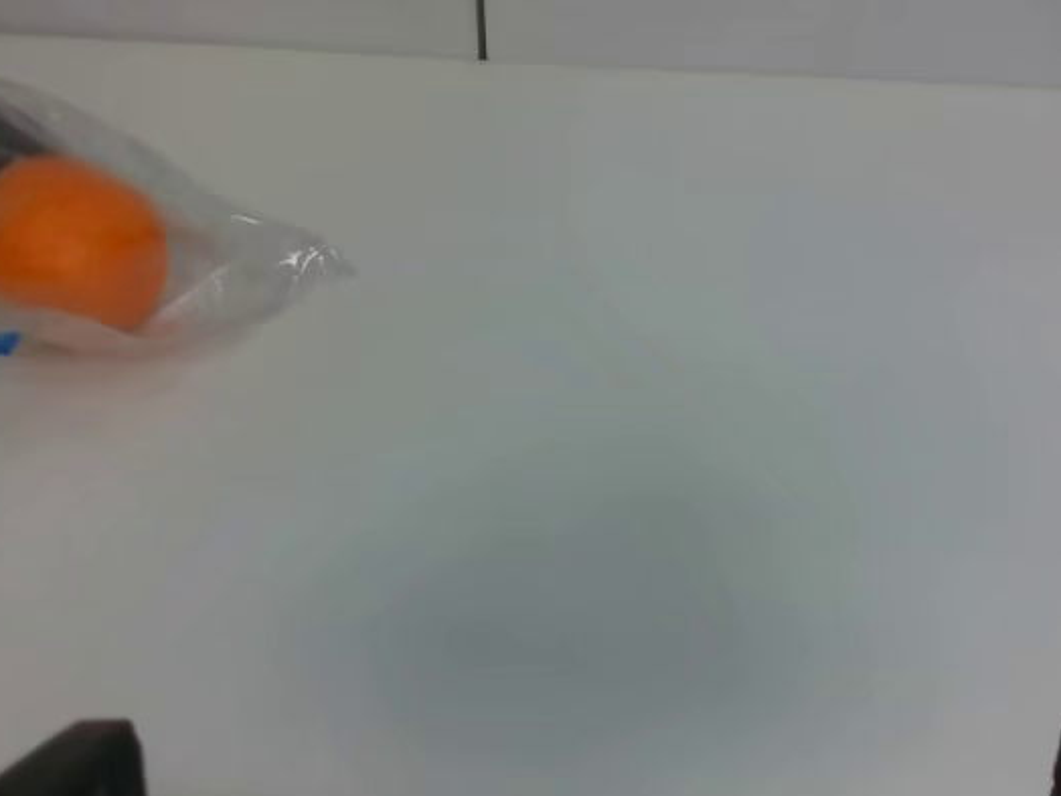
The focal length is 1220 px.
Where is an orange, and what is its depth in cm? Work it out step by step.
Location: (61, 237)
Endpoints: (51, 306), (86, 164)
Size in the image = √((86 − 51)² + (306 − 164)²) = 146 px
True size ≈ 6.0 cm
Distance from the camera = focal length × true size / size in the image = 1220 × 6.0 / 146 = 50.1 cm
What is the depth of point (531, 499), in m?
0.45
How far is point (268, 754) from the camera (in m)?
0.38
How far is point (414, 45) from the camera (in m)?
0.65
